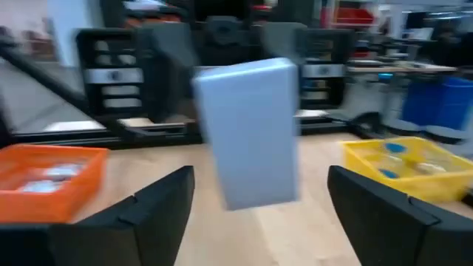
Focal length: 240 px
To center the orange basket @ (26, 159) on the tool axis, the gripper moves 0.341 m left and 0.113 m down.
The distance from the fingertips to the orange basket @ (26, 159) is 0.430 m.
